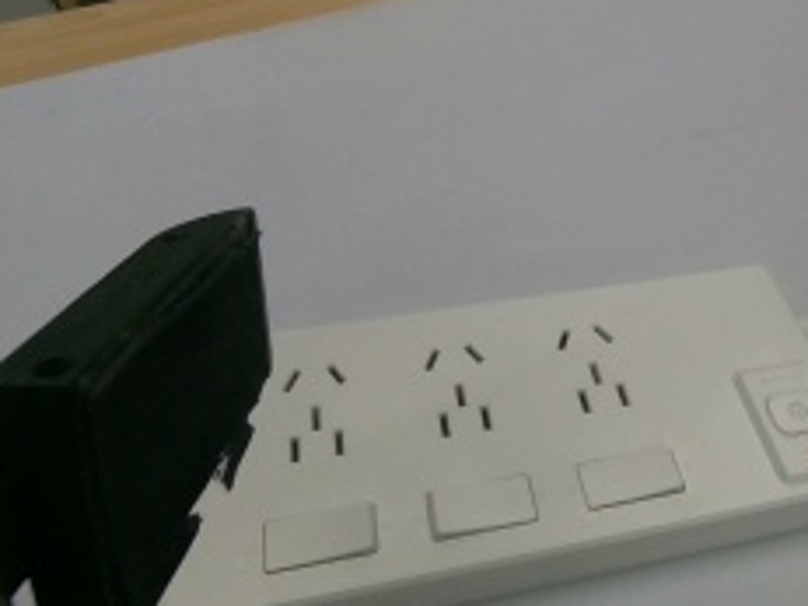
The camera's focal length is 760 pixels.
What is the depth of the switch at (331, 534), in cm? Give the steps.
Real span: about 2.9 cm
Edge pixels: (264, 547), (374, 526)
Span in pixels = sqrt((374 - 264)^2 + (547 - 526)^2) = 112 px
Depth = focal length * real span / span in pixels = 760 * 2.9 / 112 = 19.7 cm
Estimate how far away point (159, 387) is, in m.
0.069
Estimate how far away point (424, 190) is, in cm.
32.9
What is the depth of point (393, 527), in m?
0.205
